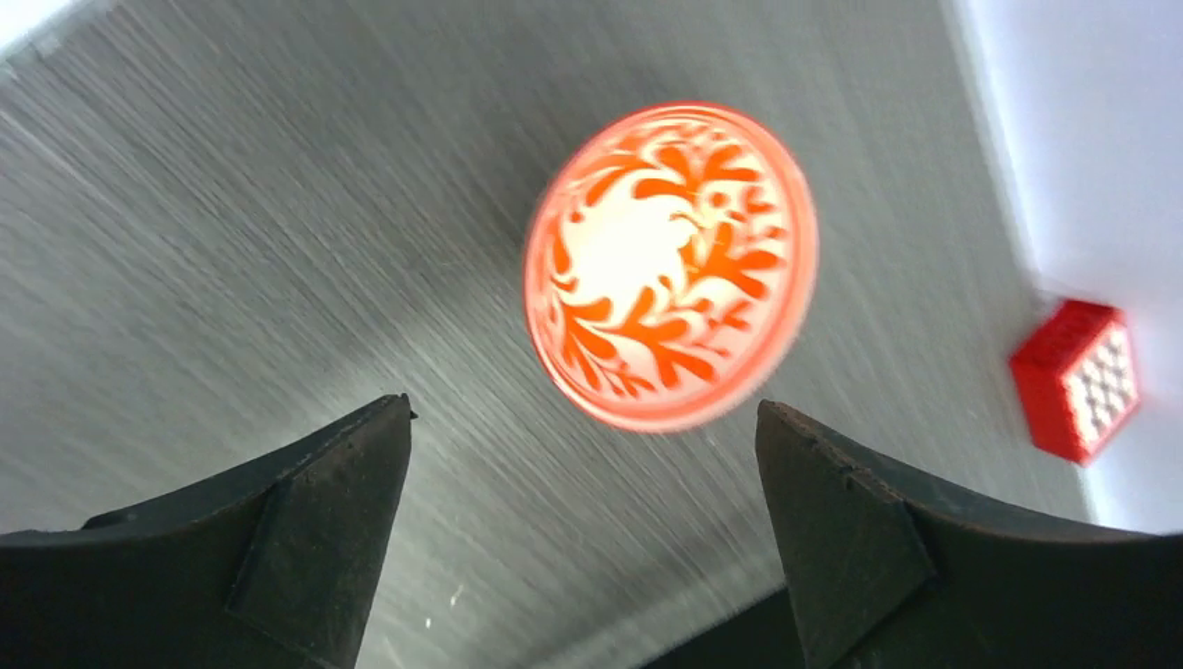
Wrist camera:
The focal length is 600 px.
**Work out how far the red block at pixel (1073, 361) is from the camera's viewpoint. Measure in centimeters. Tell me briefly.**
The estimated depth of the red block at pixel (1073, 361) from the camera is 37.8 centimeters.

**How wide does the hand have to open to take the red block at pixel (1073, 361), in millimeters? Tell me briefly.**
The span of the red block at pixel (1073, 361) from edge to edge is 74 millimeters.

